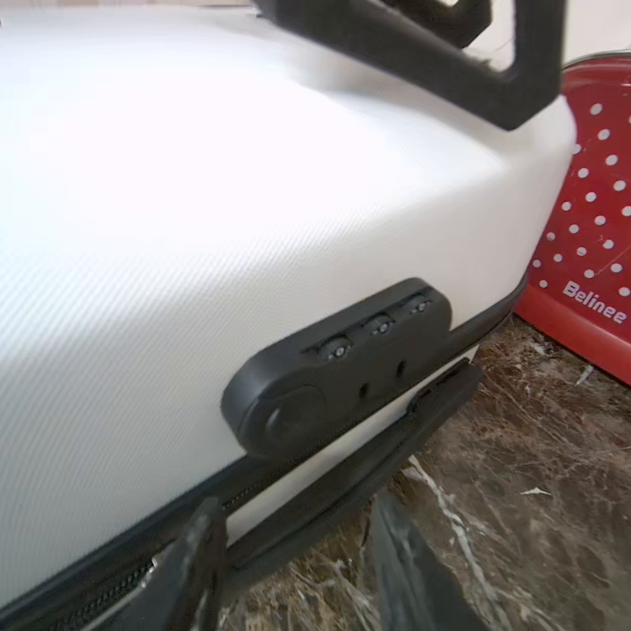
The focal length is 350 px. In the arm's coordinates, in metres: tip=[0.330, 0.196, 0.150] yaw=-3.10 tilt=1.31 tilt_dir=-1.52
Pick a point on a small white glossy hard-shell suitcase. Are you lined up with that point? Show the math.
Small white glossy hard-shell suitcase: pixel (157, 240)
Going straight down, the gripper lands at: (308, 627)
Offset right in the picture ≈ -0.030 m
Offset up in the picture ≈ 0.028 m
Picture right, in the arm's axes = (cos(yaw), sin(yaw)) = (cos(-3.10), sin(-3.10)) = (-0.999, -0.042)
Picture up, in the arm's axes = (-sin(yaw), cos(yaw)) = (0.042, -0.999)
Move = offset right × picture right + offset up × picture up = -0.030 × (-0.999, -0.042) + 0.028 × (0.042, -0.999) = (0.031, -0.027) m
Goal = tip + move = (0.330, 0.196) + (0.031, -0.027) = (0.361, 0.169) m
Length of the move = √(0.031² + (-0.027)²) = 0.041 m
Lined up (within 0.02 m)? 0.041 ≥ 0.02, so no
